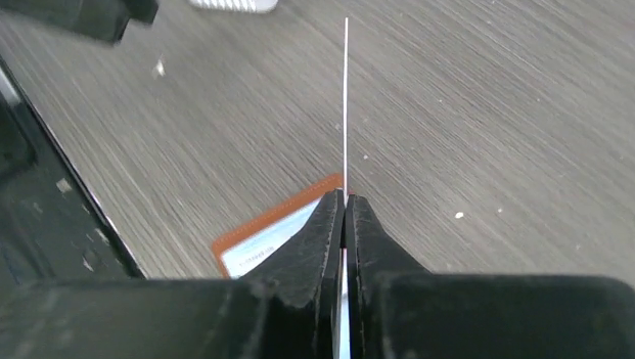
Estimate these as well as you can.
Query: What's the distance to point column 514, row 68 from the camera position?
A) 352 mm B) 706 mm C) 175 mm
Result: A
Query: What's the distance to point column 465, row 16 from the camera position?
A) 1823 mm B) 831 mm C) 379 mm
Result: C
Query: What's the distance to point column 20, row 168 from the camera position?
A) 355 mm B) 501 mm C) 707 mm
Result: A
